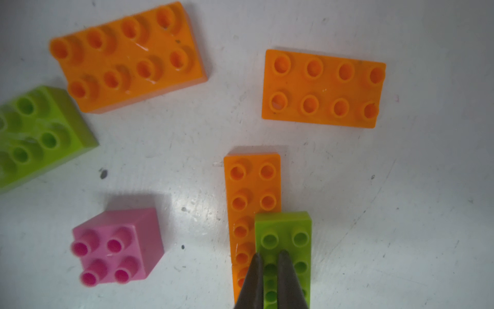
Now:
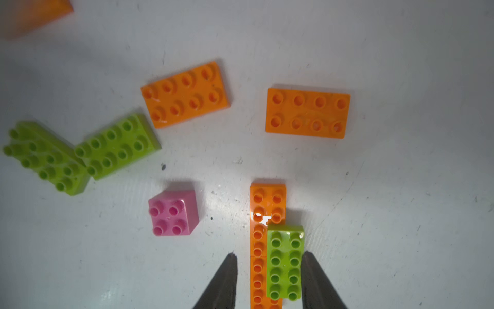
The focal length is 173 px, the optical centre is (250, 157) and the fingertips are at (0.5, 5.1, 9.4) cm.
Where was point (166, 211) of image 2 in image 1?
[102, 247]
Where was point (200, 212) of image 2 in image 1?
[165, 240]
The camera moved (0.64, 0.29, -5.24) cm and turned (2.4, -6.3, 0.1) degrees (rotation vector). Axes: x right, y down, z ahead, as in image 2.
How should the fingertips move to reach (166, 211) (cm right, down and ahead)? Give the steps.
In image 1: (102, 247)
Lens distortion: small
Corrected for the turn = (102, 247) rotated by (-2.4, 6.3, -0.1) degrees = (130, 249)
Disparity in y = 249 - 211 = 38 px
Pixels from centre = 249 - 157 = 92 px
Depth = (focal length * move down - pixels from centre * move ahead) / disparity = (173 * 0.29 - 92 * (-5.24)) / 38 = (50.17 - (-482.08)) / 38 = 532.25 / 38 = 14.0 cm
Right of the camera: about -6.8 cm
Down from the camera: about 4.1 cm
From the fingertips = (right, down, depth) - fingertips = (-6.8, 4.1, 14.0) - (0.5, 5.1, 9.4) = (-7.3, -1.0, 4.6) cm
Would closing now pinch that exact spot? no
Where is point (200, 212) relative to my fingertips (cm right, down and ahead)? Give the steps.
In image 1: (165, 240)
Lens distortion: small
Corrected for the turn = (165, 240) rotated by (-2.4, 6.3, -0.1) degrees = (186, 245)
Disparity in y = 245 - 212 = 33 px
Pixels from centre = 245 - 157 = 88 px
Depth = (focal length * move down - pixels from centre * move ahead) / disparity = (173 * 0.29 - 88 * (-5.24)) / 33 = (50.17 - (-461.12)) / 33 = 511.29 / 33 = 15.5 cm
Right of the camera: about -4.5 cm
Down from the camera: about 4.6 cm
From the fingertips = (right, down, depth) - fingertips = (-4.5, 4.6, 15.5) - (0.5, 5.1, 9.4) = (-5.0, -0.5, 6.1) cm
Would closing now pinch that exact spot? no
